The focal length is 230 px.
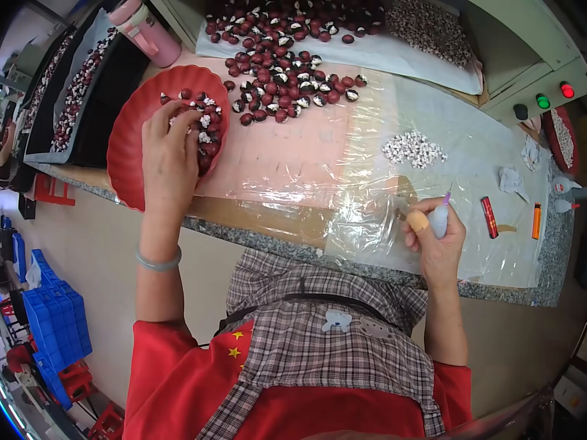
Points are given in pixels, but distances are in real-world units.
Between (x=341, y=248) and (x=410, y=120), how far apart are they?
0.770 feet

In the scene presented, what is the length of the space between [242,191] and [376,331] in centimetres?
26.2

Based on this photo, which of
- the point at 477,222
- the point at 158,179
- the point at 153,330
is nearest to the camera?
the point at 158,179

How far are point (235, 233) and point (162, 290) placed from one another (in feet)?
0.457

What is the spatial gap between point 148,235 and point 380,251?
0.311 metres

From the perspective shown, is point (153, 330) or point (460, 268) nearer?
point (153, 330)

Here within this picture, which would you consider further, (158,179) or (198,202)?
(198,202)

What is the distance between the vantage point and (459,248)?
0.703 feet

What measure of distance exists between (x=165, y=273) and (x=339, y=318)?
226 mm

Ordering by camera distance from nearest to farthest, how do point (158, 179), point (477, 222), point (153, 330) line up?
1. point (158, 179)
2. point (153, 330)
3. point (477, 222)

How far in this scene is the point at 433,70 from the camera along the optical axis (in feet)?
0.916

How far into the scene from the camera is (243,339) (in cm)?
22.2

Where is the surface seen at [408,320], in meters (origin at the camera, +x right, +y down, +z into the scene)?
(0.246, 0.215, 0.402)

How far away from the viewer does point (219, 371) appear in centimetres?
17.7

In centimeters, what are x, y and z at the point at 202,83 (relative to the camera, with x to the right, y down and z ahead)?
(-15.6, -23.2, 31.0)

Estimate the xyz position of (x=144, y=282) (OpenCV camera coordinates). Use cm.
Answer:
(-20.0, 8.2, 24.5)

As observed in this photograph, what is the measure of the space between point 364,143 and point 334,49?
0.590 ft

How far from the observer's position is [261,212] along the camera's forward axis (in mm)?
322

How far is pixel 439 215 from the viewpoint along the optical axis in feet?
0.697

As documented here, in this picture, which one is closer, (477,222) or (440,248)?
(440,248)

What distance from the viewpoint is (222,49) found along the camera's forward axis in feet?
1.018

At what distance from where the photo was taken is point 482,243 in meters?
0.294

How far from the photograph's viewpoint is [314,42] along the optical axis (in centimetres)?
29.5
